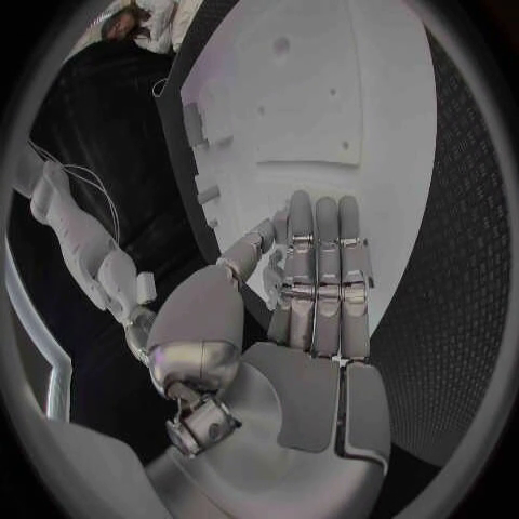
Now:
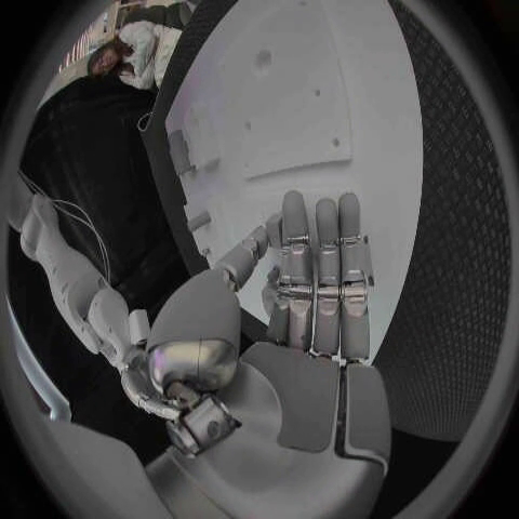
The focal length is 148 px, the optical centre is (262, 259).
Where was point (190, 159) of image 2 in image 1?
[204, 133]
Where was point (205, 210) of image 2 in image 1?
[216, 184]
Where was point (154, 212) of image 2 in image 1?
[165, 177]
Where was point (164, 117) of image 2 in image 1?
[180, 86]
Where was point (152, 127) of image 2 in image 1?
[167, 94]
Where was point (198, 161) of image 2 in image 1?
[211, 136]
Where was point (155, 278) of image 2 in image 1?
[162, 242]
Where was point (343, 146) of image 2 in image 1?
[352, 150]
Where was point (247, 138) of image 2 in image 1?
[260, 124]
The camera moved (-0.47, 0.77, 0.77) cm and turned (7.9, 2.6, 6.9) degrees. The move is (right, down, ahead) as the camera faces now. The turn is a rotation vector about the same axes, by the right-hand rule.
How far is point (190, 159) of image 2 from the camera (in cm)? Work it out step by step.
Match in image 1: (204, 133)
Lens distortion: too large to triangulate
Depth by eye ≈ 19.0 cm
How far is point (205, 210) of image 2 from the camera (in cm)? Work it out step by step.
Match in image 1: (216, 184)
Lens distortion: too large to triangulate
Depth by eye ≈ 22.5 cm
